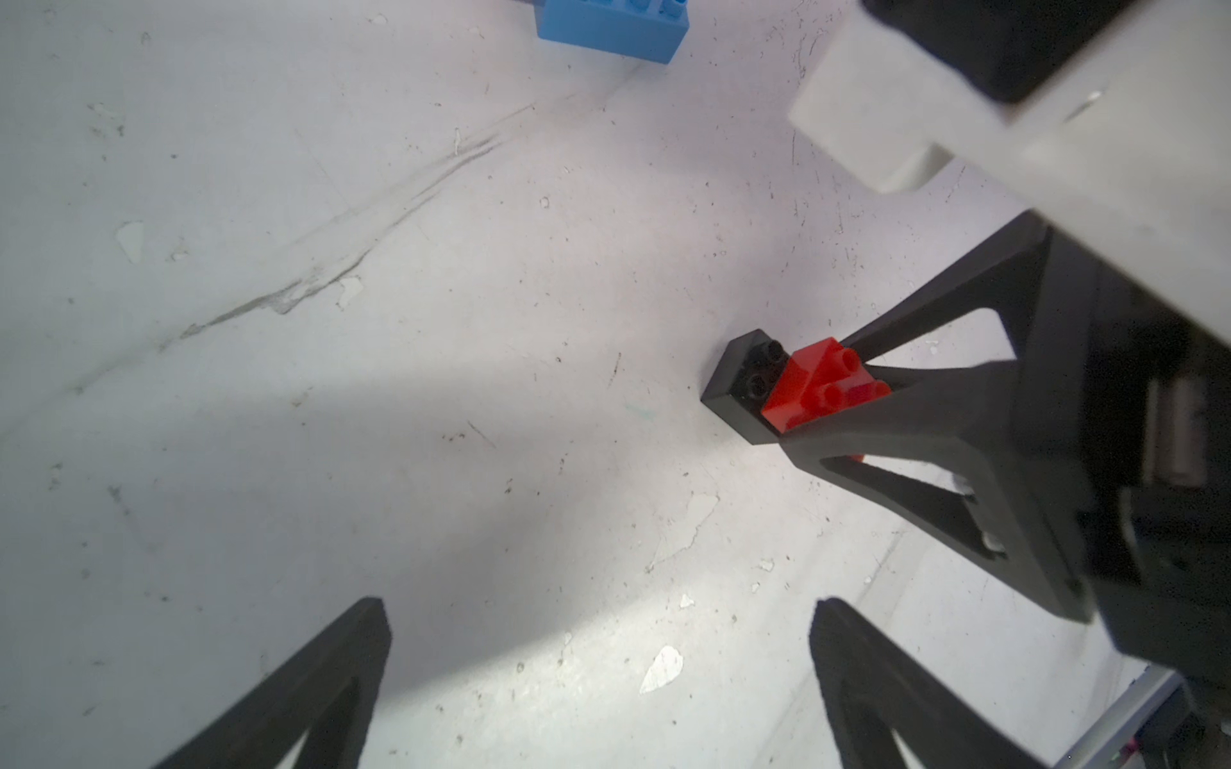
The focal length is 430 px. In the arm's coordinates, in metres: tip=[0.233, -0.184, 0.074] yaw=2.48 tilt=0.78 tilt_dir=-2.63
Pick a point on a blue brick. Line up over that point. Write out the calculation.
Blue brick: pixel (635, 27)
Where the gripper would land: (547, 577)
Offset right in the picture ≈ 0.026 m
Offset up in the picture ≈ 0.206 m
Picture right, in the arm's axes = (cos(yaw), sin(yaw)) = (cos(2.48), sin(2.48)) = (-0.789, 0.614)
Picture up, in the arm's axes = (-sin(yaw), cos(yaw)) = (-0.614, -0.789)
Move = offset right * picture right + offset up * picture up = 0.026 * (-0.789, 0.614) + 0.206 * (-0.614, -0.789) = (-0.147, -0.147) m
New position = tip + move = (0.233, -0.184) + (-0.147, -0.147) = (0.086, -0.331) m
Distance to move = sqrt((-0.147)^2 + (-0.147)^2) = 0.208 m
Already lined up (within 0.02 m)? 0.208 >= 0.02, so no
